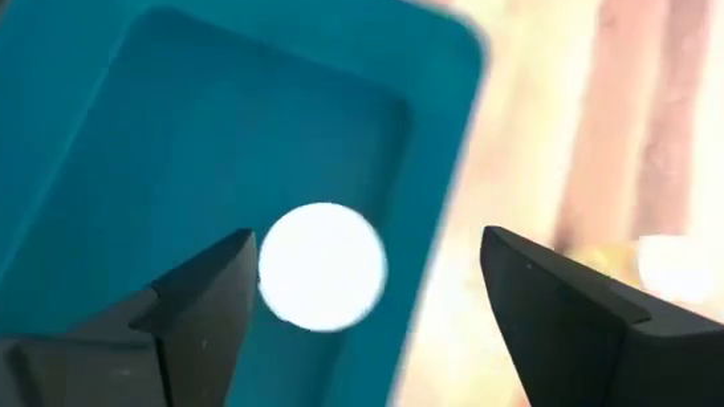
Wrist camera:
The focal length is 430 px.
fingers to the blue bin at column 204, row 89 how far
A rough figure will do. 0.16 m
